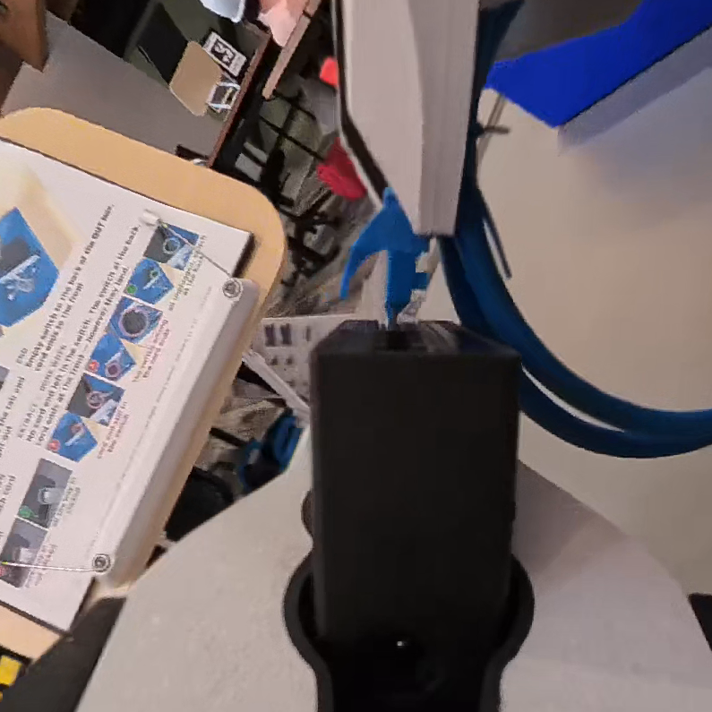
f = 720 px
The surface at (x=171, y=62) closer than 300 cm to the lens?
no
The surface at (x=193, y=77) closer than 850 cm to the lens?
yes
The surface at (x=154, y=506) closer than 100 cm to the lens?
yes
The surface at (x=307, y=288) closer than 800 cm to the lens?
yes
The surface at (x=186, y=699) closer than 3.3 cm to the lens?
no
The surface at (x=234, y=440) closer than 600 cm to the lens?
yes
